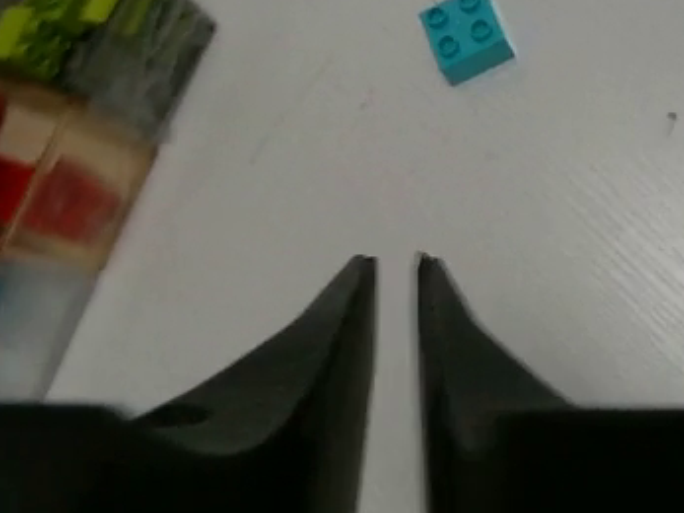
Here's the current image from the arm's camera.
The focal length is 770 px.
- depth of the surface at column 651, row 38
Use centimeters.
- ~30.6 centimeters
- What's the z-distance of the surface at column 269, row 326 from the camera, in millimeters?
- ~364 millimeters
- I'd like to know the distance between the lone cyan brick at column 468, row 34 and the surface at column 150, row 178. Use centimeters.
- ~18.5 centimeters
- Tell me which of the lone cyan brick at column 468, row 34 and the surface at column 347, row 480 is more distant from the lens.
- the lone cyan brick at column 468, row 34
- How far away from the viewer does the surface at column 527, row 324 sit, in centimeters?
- ~31.0 centimeters
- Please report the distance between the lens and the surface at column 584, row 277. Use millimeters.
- ~302 millimeters
